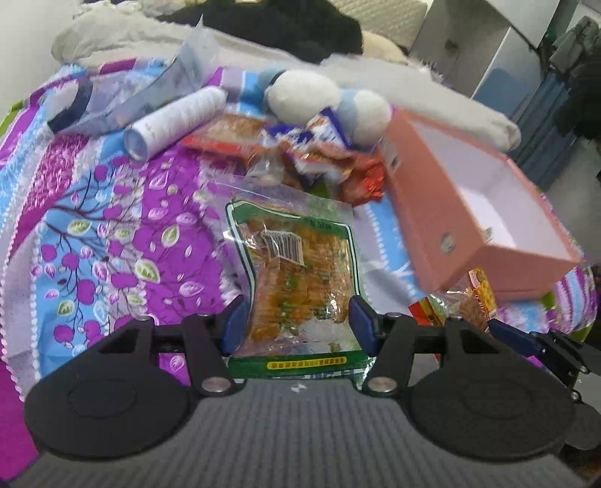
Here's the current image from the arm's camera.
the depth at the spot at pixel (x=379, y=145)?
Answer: Approx. 48.2 cm
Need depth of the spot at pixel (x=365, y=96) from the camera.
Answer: Approx. 45.6 cm
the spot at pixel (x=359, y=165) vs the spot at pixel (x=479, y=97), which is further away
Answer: The spot at pixel (x=479, y=97)
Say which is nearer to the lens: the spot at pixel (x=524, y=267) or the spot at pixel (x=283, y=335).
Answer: The spot at pixel (x=283, y=335)
